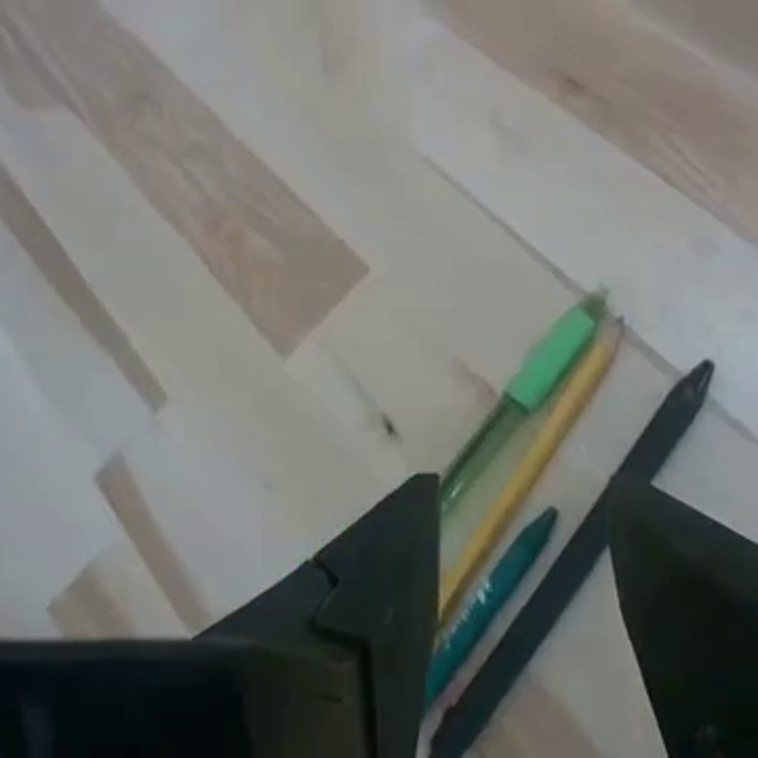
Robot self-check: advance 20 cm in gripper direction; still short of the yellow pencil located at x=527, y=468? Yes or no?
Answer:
No.
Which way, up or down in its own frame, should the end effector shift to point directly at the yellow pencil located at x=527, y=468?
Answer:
Down.
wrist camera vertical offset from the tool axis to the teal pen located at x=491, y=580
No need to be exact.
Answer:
Down by 7 cm.
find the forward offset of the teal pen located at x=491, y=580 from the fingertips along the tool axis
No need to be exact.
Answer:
8 cm.
